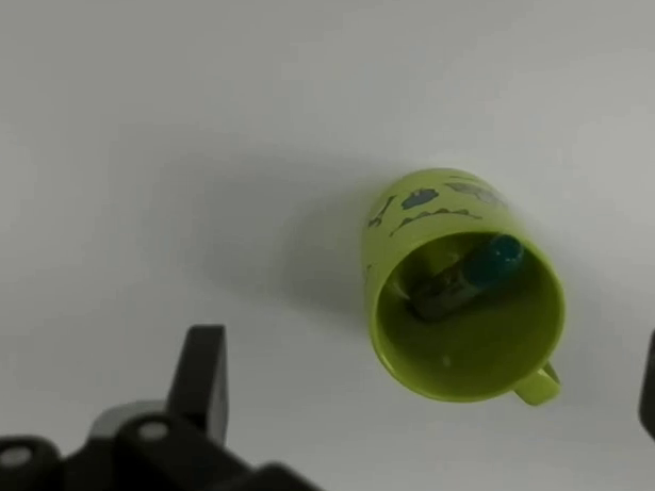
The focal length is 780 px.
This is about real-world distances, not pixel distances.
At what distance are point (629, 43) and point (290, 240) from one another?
0.642 ft

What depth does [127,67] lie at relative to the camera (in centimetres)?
39.3

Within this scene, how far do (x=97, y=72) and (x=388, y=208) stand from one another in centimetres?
16.2

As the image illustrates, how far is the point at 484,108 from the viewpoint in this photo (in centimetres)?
39.9

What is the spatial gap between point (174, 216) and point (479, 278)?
6.81 inches

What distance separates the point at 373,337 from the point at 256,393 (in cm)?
14.5

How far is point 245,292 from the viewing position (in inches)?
17.24

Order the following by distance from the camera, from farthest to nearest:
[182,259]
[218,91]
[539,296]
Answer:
[182,259], [218,91], [539,296]

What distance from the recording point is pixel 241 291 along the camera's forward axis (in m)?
0.437

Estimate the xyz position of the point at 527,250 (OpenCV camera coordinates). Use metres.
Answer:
(0.086, 0.002, 0.340)

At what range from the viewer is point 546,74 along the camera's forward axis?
1.290ft

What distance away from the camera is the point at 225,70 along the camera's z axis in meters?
0.393

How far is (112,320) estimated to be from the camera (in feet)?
1.459

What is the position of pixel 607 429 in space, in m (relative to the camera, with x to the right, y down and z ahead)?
(0.166, 0.110, 0.469)

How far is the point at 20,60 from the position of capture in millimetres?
391

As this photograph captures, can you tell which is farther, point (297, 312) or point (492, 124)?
point (297, 312)

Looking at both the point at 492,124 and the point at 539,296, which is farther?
the point at 492,124

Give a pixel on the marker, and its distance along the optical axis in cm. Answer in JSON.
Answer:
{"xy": [469, 278], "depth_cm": 34.4}
